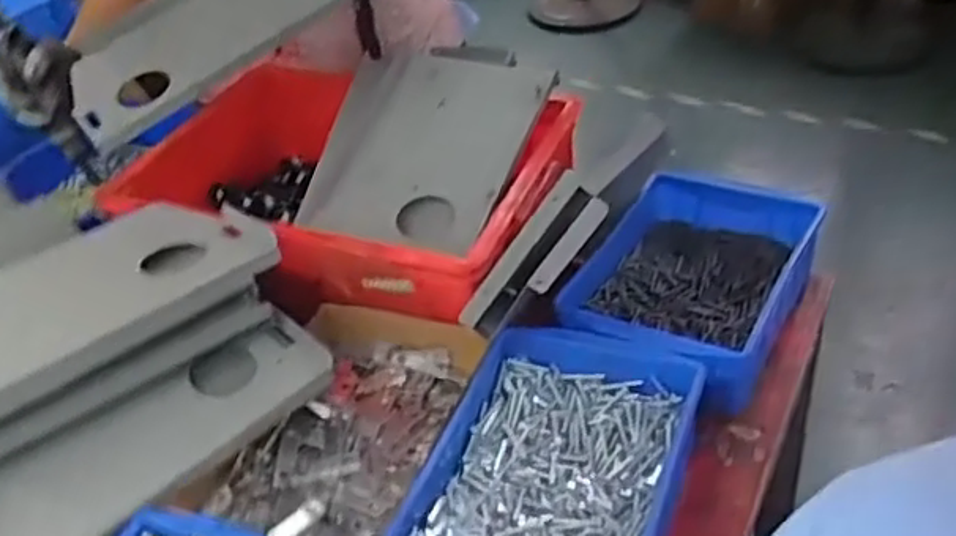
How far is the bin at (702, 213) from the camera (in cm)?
88.3
